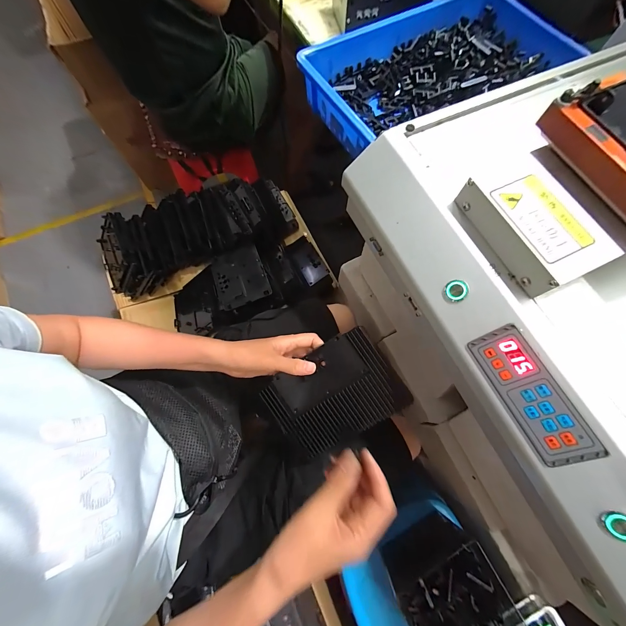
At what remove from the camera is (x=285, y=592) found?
24.2cm

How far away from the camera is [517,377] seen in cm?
23.7

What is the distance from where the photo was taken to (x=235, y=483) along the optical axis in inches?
17.19

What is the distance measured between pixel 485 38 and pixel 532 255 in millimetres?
557

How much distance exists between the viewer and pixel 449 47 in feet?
1.623

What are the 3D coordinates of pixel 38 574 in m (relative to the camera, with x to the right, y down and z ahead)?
(-0.179, 0.170, 0.176)

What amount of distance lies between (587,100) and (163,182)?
1.594 m

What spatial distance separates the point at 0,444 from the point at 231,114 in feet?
2.960

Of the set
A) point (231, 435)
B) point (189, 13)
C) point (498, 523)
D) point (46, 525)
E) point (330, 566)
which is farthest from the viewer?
point (189, 13)

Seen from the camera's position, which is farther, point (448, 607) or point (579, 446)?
point (448, 607)

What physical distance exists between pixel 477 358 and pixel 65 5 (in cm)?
177.2

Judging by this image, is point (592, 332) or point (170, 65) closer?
point (592, 332)

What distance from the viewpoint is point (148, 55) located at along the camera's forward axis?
0.665 metres

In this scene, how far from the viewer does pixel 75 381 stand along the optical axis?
0.253 meters

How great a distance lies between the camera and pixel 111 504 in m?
0.227

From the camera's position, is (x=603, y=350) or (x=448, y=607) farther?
(x=448, y=607)

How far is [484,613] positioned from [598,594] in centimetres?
29.0

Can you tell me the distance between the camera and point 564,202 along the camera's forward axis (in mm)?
236

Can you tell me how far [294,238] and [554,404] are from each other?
2.440 feet

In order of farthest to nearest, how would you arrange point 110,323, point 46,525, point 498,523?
point 498,523 → point 110,323 → point 46,525

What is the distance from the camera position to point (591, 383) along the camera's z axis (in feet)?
0.728

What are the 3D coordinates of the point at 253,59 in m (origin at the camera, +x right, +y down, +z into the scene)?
(-0.171, -0.726, 0.775)

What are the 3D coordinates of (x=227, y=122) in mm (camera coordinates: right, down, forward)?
(-250, -555, 788)
